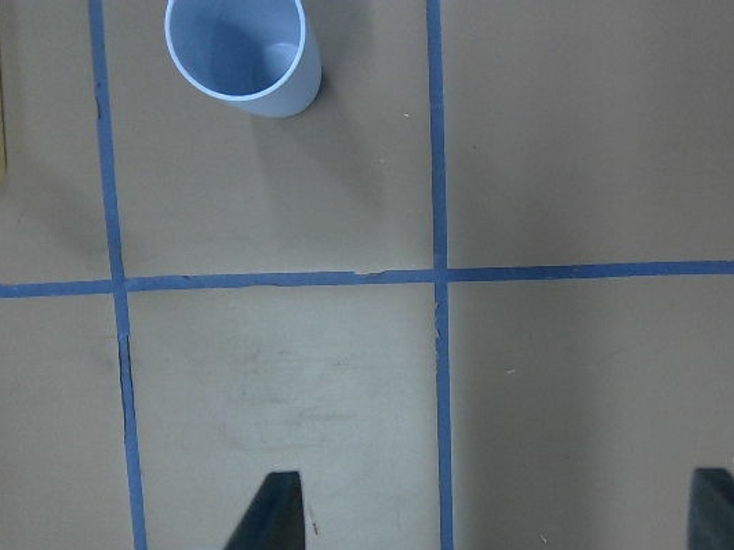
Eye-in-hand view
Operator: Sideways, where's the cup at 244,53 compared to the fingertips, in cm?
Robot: 16.0 cm left
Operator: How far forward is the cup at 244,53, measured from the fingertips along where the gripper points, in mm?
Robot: 323 mm
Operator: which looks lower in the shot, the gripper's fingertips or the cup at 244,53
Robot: the gripper's fingertips
